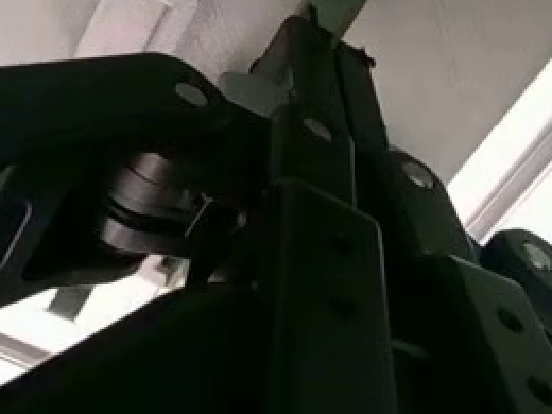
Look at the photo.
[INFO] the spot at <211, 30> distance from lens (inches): 6.9
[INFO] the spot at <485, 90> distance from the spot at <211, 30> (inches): 2.4
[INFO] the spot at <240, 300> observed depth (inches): 3.6
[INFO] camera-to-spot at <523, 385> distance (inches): 3.4
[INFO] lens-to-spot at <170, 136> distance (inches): 4.3
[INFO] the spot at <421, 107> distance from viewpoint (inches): 7.3
